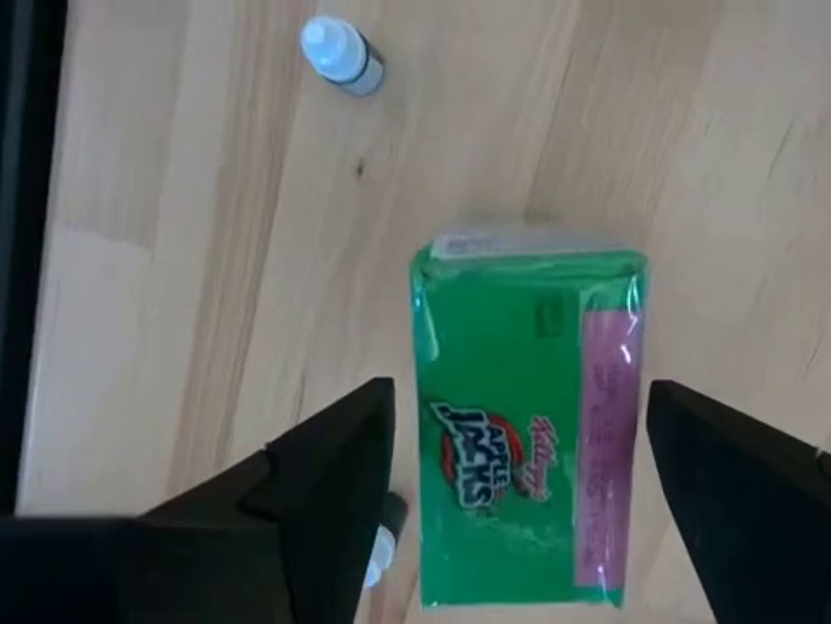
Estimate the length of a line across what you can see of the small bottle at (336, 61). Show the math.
True span ≈ 1.8 cm
Opposite edges: (322, 76), (361, 37)
Apparent span = √((361 - 322)² + (76 - 37)²) = 55 px
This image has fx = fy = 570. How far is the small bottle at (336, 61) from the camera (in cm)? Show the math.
Distance from the camera = focal length × true span / apparent span = 570 × 1.8 / 55 = 18.7 cm
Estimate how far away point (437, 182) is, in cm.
21.4
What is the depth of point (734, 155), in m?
0.203
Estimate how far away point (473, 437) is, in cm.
10.1
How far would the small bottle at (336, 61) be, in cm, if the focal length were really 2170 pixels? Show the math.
Distance from the camera = focal length × true span / apparent span = 2170 × 1.8 / 55 = 71.0 cm
